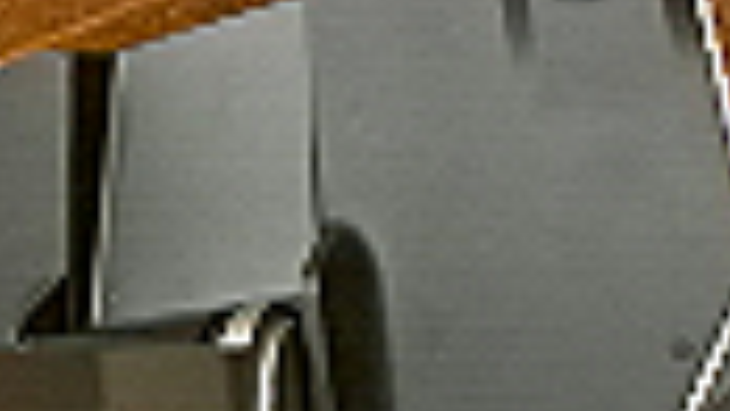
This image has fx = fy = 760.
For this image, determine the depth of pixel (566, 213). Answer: 0.413 metres
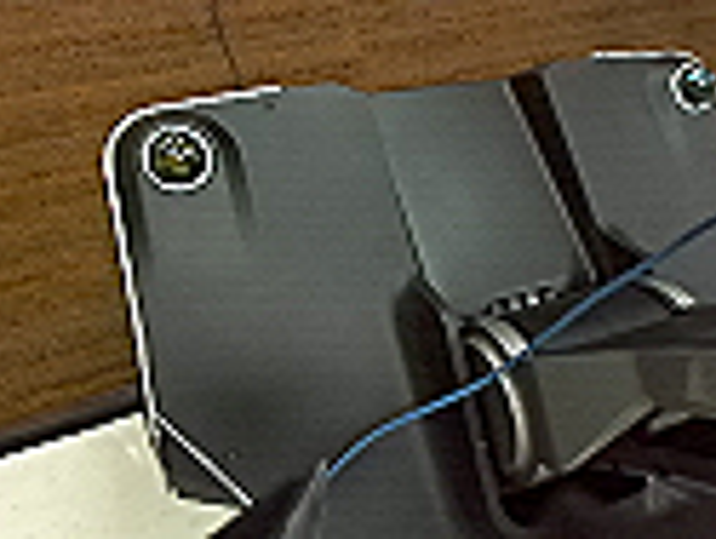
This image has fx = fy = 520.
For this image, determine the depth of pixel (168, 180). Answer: 0.417 metres
